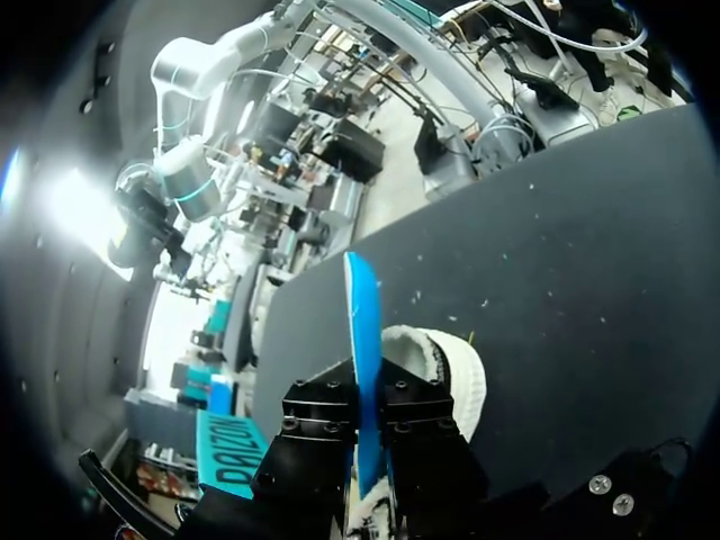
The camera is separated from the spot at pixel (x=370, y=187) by 205.2 centimetres.
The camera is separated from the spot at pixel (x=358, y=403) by 8.3 centimetres.
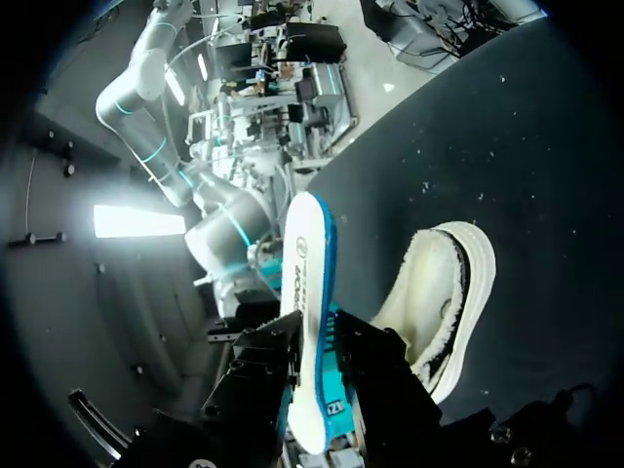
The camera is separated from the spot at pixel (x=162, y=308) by 268.6 centimetres.
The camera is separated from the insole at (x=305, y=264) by 11.6 centimetres.
